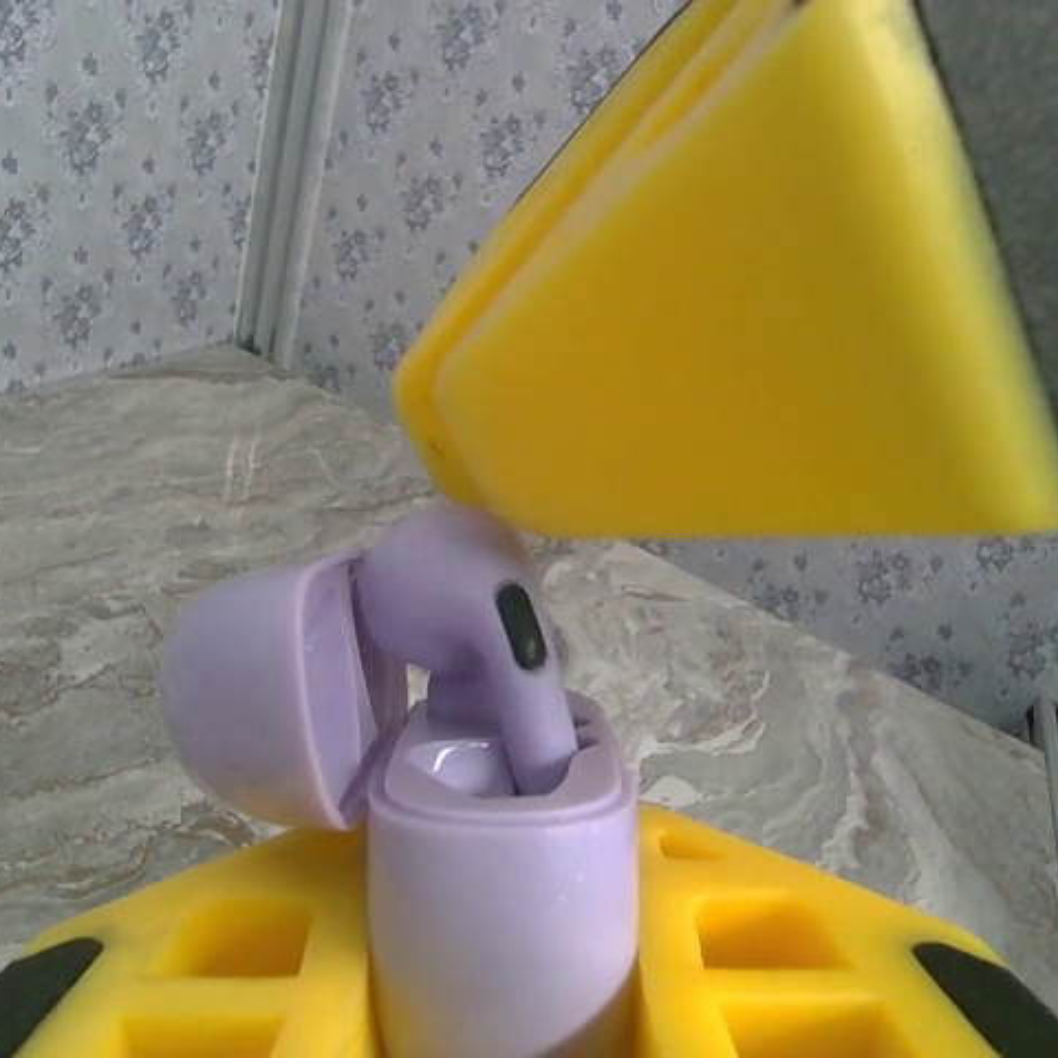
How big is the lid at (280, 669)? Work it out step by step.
Actual size ≈ 1.9 cm
Opposite edges: (262, 569), (309, 824)
Size in the image = √((309 − 262)² + (824 − 569)²) = 259 px
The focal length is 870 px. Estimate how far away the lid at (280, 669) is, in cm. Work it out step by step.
Distance = focal length × actual size ÷ size in the image = 870 × 1.9 ÷ 259 = 6.4 cm
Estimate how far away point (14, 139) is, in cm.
55.3
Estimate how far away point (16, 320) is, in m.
0.611
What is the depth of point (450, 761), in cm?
6.7
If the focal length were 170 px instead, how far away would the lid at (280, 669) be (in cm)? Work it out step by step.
Distance = focal length × actual size ÷ size in the image = 170 × 1.9 ÷ 259 = 1.2 cm
